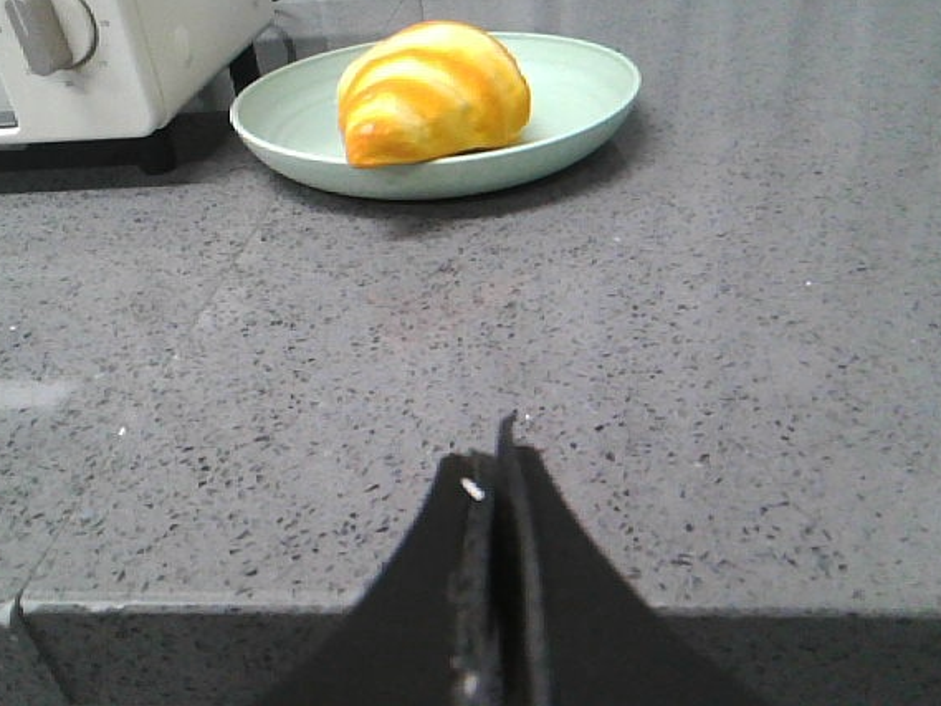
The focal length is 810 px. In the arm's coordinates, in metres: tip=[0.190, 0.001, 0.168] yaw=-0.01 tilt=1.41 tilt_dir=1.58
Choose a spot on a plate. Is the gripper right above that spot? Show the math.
Plate: pixel (582, 98)
Going straight down, the gripper lands: below the image
Gap right in the image: about 0.046 m
Gap up in the image: about 0.326 m
Image right, in the arm's axes = (cos(yaw), sin(yaw)) = (cos(-0.01), sin(-0.01)) = (1.000, -0.010)
Image up, in the arm's axes = (-sin(yaw), cos(yaw)) = (0.010, 1.000)
Move = gap right * image right + gap up * image up = 0.046 * (1.000, -0.010) + 0.326 * (0.010, 1.000) = (0.049, 0.326) m
New position = tip + move = (0.190, 0.001) + (0.049, 0.326) = (0.239, 0.327) m
Distance to move = sqrt(0.049^2 + 0.326^2) = 0.330 m
Lined up (within 0.02 m)? 0.330 >= 0.02, so no
